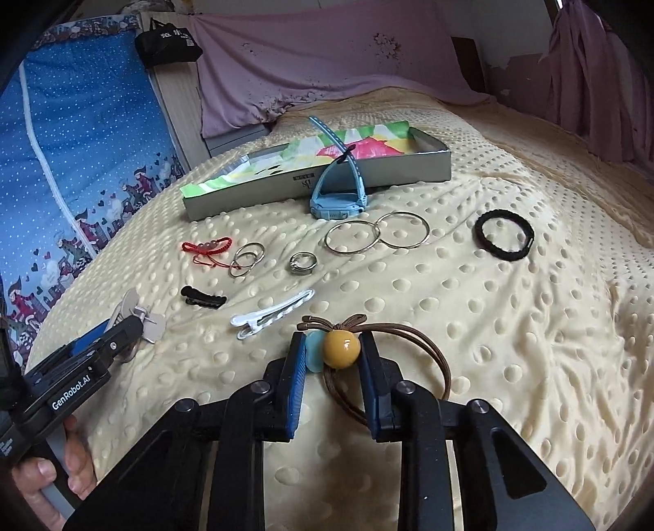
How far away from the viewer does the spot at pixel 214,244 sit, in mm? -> The spot at pixel 214,244 sits about 236 mm away.
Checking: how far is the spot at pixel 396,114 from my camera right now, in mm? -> Approximately 720 mm.
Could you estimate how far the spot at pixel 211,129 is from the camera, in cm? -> It's roughly 124.6 cm from the lens.
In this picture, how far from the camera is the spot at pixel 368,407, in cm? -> 7.7 cm from the camera.
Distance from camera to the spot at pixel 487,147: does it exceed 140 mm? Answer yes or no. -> yes
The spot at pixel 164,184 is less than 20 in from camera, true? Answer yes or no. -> no
